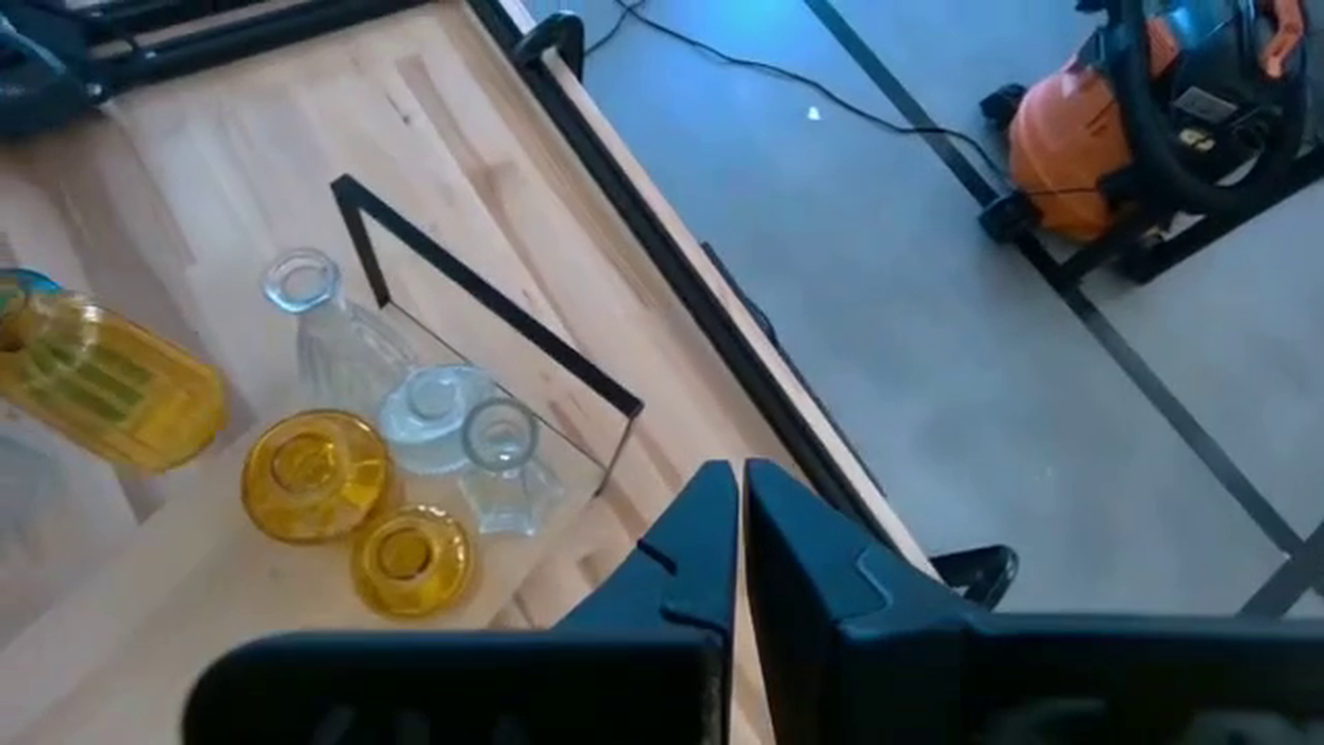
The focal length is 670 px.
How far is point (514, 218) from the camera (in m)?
0.565
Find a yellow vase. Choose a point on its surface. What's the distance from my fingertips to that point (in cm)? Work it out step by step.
Where the fingertips would meet: at (740, 486), depth ≈ 10.9 cm
Yellow vase: at (98, 375), depth ≈ 28.7 cm
Forward = object depth − fingertip depth = 28.7 − 10.9 = 17.8 cm
Right of the fingertips ≈ -26.1 cm
Down from the fingertips ≈ -1.7 cm
Straight-line distance = √(forward² + right² + down²) = √(17.8² + (-26.1)² + (-1.7)²) = 31.6 cm
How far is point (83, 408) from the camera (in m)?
0.289
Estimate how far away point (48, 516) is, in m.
0.422
